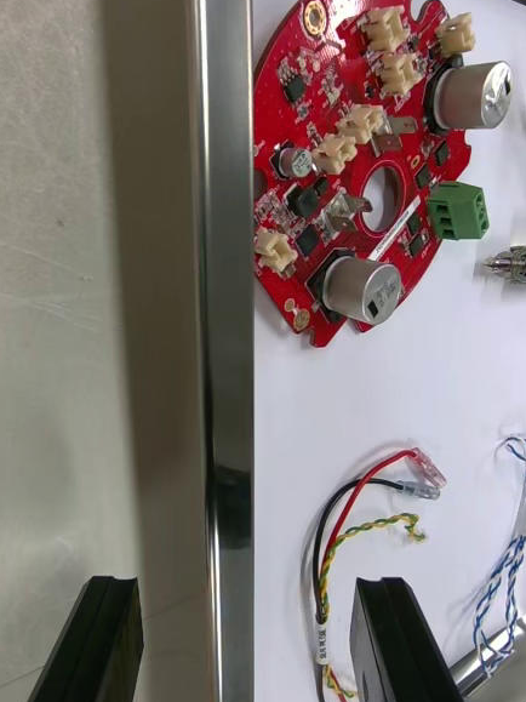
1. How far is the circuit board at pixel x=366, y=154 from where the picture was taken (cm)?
Somewhere near 13.6 centimeters.
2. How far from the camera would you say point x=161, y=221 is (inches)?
4.3 inches, roughly.
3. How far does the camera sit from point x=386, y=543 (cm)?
Roughly 19.7 centimeters.
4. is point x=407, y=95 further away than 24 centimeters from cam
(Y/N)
N
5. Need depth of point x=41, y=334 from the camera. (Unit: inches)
That's 3.9 inches.
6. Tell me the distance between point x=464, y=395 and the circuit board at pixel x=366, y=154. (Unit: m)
My estimate is 0.118 meters.
